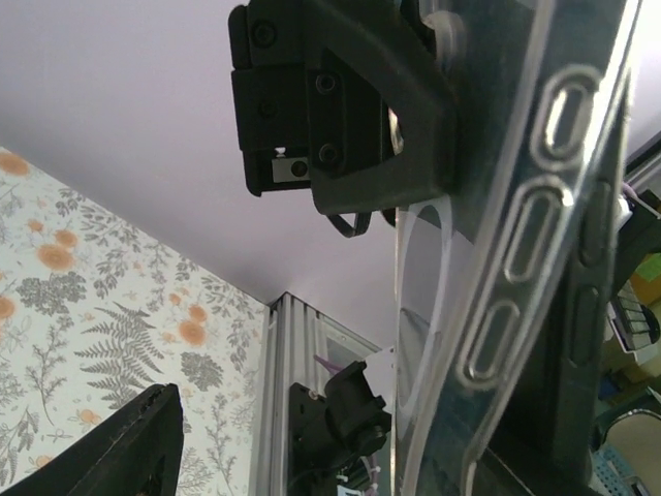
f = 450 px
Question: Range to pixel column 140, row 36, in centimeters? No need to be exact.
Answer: 59 centimeters.

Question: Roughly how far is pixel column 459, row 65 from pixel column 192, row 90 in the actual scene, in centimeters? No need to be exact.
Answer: Roughly 63 centimeters in a straight line.

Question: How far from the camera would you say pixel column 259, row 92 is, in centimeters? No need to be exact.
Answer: Approximately 14 centimeters.

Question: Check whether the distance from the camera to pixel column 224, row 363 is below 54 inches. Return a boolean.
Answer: True

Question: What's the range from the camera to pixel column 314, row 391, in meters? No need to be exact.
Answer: The camera is 0.65 meters from pixel column 314, row 391.

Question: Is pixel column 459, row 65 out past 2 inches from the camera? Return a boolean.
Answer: True

